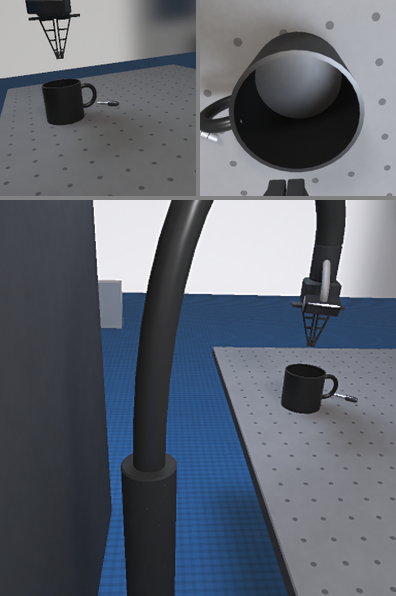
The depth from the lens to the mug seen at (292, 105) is 24.2 cm.
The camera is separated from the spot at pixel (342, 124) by 19.3 cm.
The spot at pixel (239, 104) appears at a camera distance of 17.4 cm.
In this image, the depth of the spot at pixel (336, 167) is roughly 27.4 cm.
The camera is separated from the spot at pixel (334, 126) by 20.5 cm.
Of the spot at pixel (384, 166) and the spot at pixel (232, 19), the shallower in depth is the spot at pixel (232, 19).
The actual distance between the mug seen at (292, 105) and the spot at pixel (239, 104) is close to 7.7 cm.
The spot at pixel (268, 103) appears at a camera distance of 24.2 cm.
